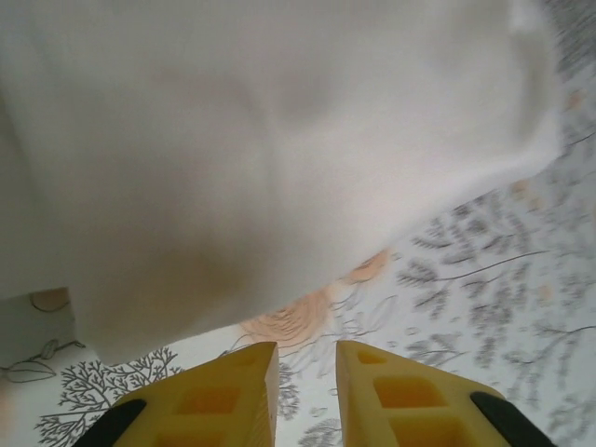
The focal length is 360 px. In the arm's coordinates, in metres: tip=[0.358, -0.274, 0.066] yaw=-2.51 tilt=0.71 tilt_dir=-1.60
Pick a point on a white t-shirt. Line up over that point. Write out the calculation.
White t-shirt: pixel (262, 150)
Where the gripper would land: (248, 326)
Gap right in the picture ≈ -0.009 m (as if seen from straight overhead; perspective puts the point's pixel right of the landing spot)
Gap up in the picture ≈ 0.056 m
Picture right, in the arm's axes = (cos(yaw), sin(yaw)) = (cos(-2.51), sin(-2.51)) = (-0.807, -0.590)
Picture up, in the arm's axes = (-sin(yaw), cos(yaw)) = (0.590, -0.807)
Move = gap right × picture right + gap up × picture up = -0.009 × (-0.807, -0.590) + 0.056 × (0.590, -0.807) = (0.040, -0.040) m
Goal = tip + move = (0.358, -0.274) + (0.040, -0.040) = (0.398, -0.314) m
Distance to move = √(0.040² + (-0.040)²) = 0.057 m
Lined up before moving (within 0.02 m)? 0.057 ≥ 0.02, so no
